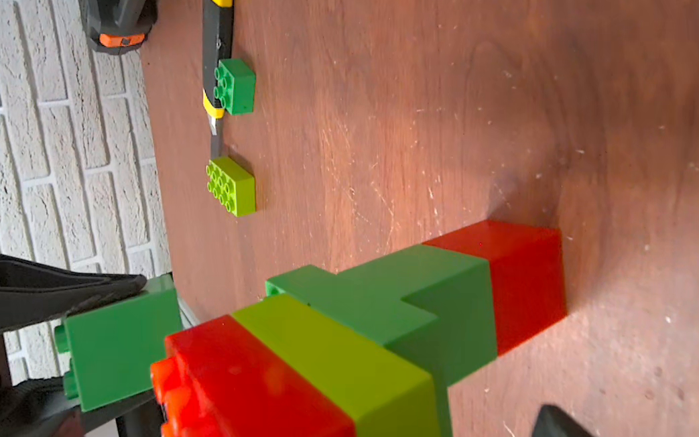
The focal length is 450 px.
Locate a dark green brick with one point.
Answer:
(123,340)

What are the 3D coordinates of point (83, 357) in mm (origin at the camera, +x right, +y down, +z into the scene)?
(-86, 41, 142)

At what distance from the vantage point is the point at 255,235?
402 millimetres

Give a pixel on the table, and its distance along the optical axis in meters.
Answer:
[665, 62], 0.130 meters

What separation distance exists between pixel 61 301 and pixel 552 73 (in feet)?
0.621

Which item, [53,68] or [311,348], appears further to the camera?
[53,68]

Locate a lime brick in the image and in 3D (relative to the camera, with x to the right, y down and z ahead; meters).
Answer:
(230, 186), at (-0.104, -0.027, 0.380)

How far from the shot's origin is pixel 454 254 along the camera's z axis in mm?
159

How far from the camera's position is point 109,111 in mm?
707

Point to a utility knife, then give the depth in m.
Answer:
(219,13), 0.335 m

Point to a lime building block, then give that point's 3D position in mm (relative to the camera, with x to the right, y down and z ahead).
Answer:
[358,362], at (1, 30, 107)

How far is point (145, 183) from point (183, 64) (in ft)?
1.183

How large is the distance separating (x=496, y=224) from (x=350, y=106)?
105 mm

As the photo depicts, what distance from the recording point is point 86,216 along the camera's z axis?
0.720 metres

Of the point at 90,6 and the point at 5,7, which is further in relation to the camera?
the point at 5,7

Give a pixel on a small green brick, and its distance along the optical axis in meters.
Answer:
(237, 86), 0.330 meters

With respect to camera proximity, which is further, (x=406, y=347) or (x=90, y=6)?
(x=90, y=6)

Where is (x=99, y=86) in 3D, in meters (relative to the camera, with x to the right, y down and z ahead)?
(-0.411, -0.203, 0.690)

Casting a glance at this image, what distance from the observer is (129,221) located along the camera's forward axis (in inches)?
30.00

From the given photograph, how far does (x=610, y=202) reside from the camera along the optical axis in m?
0.151

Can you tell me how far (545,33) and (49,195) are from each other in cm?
76.0

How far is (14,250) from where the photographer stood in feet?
2.193

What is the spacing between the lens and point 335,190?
279 mm
